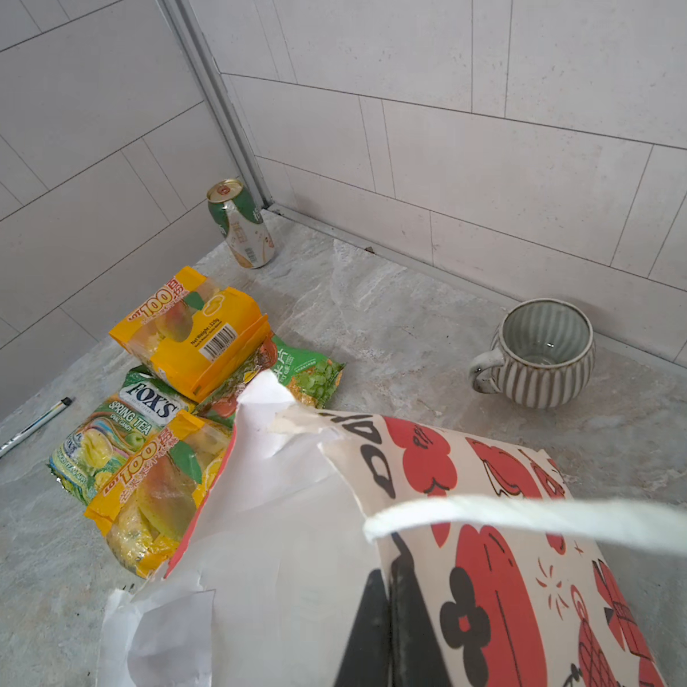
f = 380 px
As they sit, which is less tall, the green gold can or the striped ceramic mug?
the striped ceramic mug

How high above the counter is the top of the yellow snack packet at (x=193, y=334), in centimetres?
approx. 7.6 centimeters

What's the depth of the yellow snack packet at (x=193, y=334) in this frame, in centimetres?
approx. 46.5 centimeters

